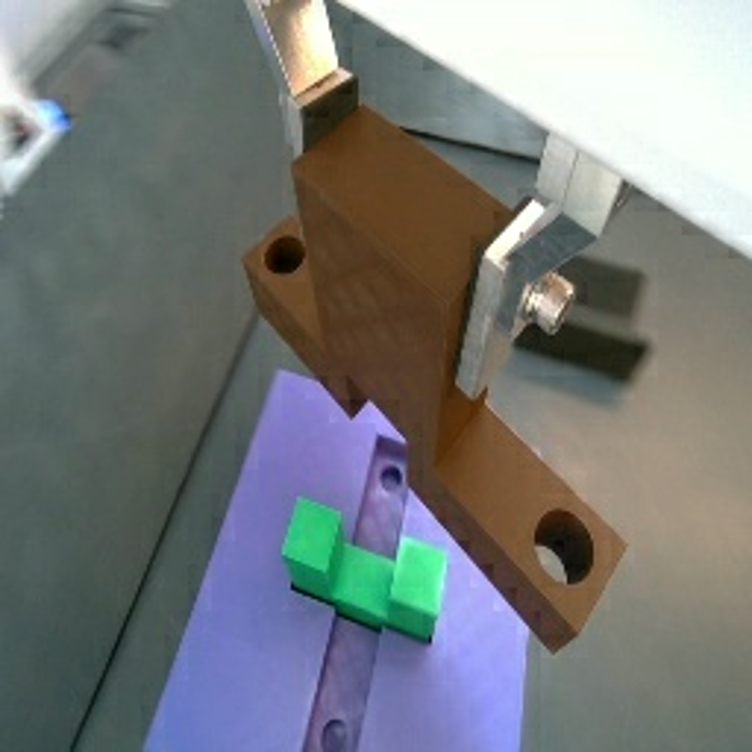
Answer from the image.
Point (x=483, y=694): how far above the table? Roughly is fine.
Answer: about 53 mm
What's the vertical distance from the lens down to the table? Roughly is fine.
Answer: about 392 mm
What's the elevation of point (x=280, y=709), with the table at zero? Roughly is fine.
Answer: about 54 mm
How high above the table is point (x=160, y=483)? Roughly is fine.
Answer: about 20 mm
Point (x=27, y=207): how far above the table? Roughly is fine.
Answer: about 156 mm
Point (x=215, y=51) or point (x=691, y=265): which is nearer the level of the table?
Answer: point (x=691, y=265)
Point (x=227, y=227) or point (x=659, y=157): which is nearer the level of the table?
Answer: point (x=227, y=227)
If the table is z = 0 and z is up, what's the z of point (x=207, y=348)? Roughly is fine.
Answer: about 28 mm
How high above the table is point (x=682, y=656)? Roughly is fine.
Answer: about 0 mm
